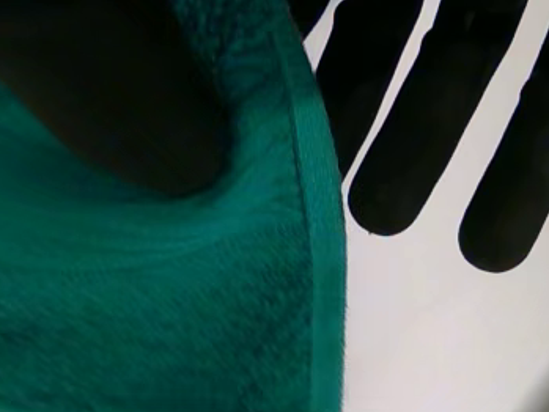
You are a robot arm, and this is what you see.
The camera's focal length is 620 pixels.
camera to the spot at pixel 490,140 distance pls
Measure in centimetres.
The range from the camera to the spot at pixel 490,140 is 44.6 cm.
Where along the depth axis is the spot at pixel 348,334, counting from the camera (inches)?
From the viewpoint of this photo, the spot at pixel 348,334 is 12.6 in away.
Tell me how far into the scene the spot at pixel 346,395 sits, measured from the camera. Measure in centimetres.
The spot at pixel 346,395 sits 31.6 cm from the camera.
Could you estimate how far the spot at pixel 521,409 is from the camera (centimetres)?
The range from the camera to the spot at pixel 521,409 is 44.7 cm.
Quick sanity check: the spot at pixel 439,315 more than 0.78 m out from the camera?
no
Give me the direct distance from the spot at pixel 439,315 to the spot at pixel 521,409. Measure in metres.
From the spot at pixel 439,315 to the spot at pixel 521,409 it is 0.136 m.
